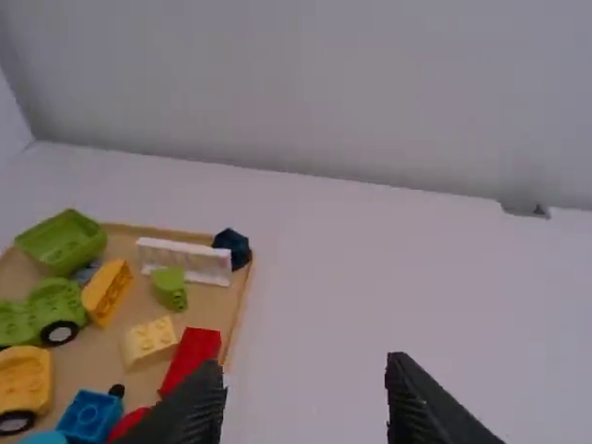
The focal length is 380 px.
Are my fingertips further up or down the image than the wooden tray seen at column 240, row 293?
down
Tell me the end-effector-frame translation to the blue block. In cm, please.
left by 15.7; down by 16.8; forward by 11.8
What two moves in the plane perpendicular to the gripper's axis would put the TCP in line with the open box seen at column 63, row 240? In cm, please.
left by 25.2; down by 10.4
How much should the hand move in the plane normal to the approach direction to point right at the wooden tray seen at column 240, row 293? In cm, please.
left by 6.8; down by 15.6
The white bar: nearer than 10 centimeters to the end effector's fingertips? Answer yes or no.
no
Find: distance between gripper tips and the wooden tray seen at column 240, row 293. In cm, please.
31.3
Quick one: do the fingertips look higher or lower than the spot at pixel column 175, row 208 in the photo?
lower
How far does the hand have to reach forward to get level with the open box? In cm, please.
28.1
